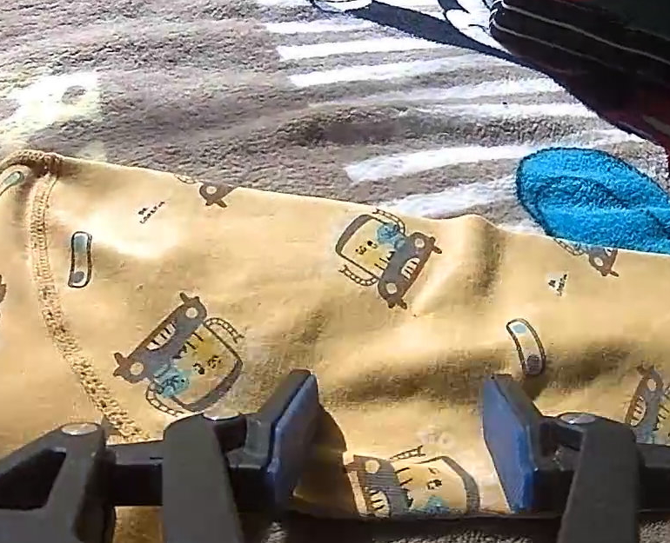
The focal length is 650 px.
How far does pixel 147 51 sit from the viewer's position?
27.7cm

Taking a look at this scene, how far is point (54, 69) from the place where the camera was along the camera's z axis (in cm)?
26.3

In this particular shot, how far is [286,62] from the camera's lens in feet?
0.92

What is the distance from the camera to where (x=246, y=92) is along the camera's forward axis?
259mm

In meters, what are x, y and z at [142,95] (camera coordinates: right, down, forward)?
(-0.081, -0.071, 0.253)

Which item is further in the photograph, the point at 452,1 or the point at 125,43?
the point at 452,1

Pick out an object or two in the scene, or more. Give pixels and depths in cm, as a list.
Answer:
- cartoon-print blanket (122, 28): 29.3 cm
- yellow garment (244, 288): 18.3 cm

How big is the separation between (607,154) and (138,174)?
184 millimetres

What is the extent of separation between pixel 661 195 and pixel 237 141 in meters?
0.17

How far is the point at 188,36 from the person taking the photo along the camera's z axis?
289mm

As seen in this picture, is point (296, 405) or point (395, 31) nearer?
point (296, 405)

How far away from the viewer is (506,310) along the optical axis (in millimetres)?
182

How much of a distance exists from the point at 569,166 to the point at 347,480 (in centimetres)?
15.8

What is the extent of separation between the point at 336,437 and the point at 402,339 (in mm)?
35

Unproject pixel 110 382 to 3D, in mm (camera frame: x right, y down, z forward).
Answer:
(-58, 29, 159)

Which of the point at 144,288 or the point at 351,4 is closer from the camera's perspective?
the point at 144,288

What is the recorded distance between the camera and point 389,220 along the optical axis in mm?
207

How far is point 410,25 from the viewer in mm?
317
